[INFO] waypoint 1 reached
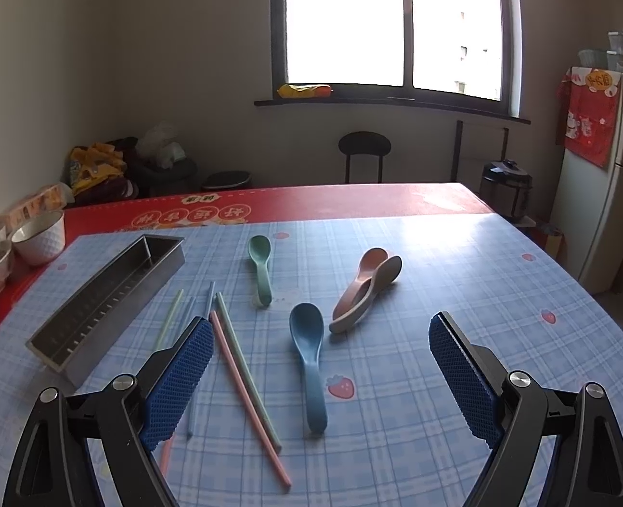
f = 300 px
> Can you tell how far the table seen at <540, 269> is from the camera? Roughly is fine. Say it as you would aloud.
Fifteen inches
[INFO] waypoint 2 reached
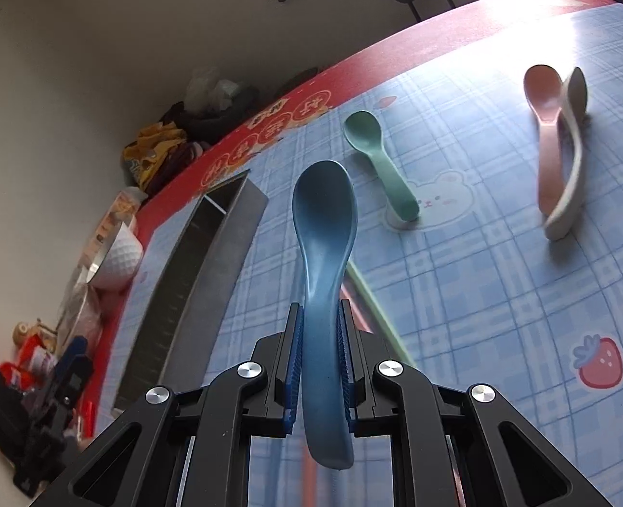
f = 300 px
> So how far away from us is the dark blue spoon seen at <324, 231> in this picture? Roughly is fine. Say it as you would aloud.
Six inches
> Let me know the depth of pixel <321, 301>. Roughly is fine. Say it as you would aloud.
Five inches
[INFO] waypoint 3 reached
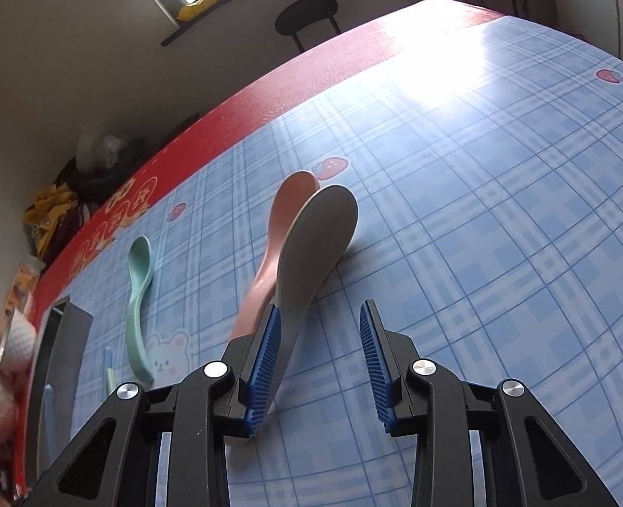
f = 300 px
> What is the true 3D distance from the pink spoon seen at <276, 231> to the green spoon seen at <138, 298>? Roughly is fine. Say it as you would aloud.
Five inches
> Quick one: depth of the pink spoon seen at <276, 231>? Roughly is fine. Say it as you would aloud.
Seven inches
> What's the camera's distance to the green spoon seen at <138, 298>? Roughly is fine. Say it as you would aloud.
Eight inches
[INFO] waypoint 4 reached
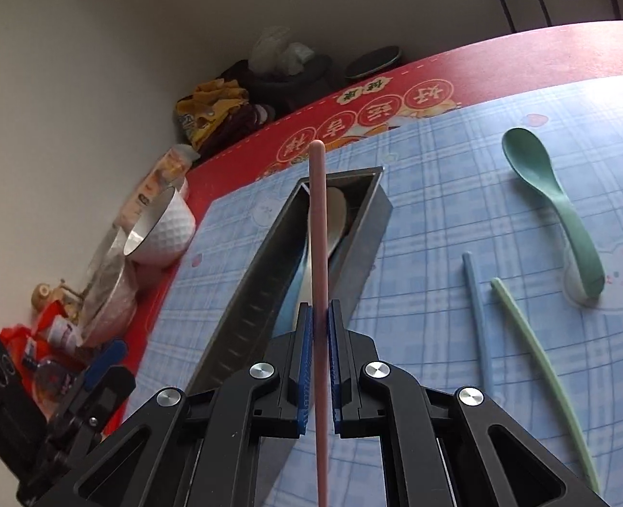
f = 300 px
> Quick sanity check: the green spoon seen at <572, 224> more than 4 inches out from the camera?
Yep
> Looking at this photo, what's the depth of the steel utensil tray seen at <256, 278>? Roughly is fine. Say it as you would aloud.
Ten inches
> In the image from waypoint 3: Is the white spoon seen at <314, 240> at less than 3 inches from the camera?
Nope
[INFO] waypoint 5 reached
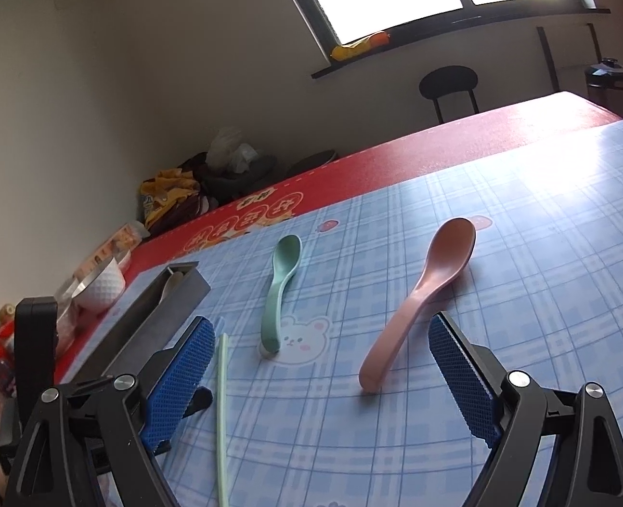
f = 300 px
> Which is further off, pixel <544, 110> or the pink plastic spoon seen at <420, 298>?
Pixel <544, 110>
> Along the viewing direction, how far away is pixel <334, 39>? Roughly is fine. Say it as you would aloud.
Forty-two inches
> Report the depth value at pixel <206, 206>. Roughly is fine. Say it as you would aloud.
Forty inches
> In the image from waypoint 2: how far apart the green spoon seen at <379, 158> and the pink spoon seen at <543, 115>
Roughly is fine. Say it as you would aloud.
Five inches
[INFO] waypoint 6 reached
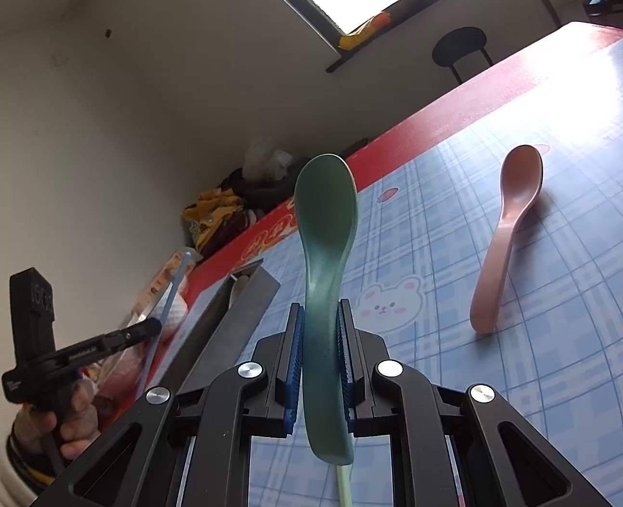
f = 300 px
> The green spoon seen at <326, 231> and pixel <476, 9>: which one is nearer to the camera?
The green spoon seen at <326, 231>
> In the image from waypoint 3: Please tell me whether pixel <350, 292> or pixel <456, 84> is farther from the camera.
Pixel <456, 84>
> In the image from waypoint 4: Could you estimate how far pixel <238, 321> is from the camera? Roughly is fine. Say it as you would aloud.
Nine inches
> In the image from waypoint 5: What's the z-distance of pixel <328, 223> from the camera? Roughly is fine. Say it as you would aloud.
Fifteen inches
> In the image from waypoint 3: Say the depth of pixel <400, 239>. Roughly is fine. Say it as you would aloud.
Six inches
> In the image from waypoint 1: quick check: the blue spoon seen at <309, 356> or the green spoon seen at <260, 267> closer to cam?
The blue spoon
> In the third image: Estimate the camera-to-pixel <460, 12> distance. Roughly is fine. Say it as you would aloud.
Eleven inches
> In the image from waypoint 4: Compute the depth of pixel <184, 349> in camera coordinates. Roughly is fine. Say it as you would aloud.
Twelve inches
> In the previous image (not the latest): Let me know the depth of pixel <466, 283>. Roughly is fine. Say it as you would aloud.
Eight inches
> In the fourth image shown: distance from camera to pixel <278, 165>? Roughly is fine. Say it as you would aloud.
Seventeen inches
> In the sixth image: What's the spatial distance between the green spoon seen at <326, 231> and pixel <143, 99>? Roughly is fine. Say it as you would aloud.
Sixty-four inches
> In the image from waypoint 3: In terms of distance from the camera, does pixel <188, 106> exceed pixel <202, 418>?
Yep
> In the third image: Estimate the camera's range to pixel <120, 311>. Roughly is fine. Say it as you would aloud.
Ten inches
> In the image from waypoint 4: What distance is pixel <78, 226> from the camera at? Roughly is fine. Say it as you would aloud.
Twenty-four inches
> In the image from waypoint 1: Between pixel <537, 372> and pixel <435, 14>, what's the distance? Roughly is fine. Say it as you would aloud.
Sixty-nine inches
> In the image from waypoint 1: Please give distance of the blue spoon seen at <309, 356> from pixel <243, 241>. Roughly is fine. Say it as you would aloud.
Eleven inches
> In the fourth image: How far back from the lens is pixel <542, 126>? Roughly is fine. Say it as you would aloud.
Eight inches
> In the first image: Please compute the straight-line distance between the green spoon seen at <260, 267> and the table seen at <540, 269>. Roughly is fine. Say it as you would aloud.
Eighteen inches
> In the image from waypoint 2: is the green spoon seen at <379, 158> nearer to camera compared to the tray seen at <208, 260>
Yep
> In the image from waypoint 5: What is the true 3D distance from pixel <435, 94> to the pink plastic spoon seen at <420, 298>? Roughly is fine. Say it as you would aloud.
Forty-three inches
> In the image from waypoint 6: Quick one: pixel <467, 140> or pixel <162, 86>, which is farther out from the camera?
Pixel <162, 86>
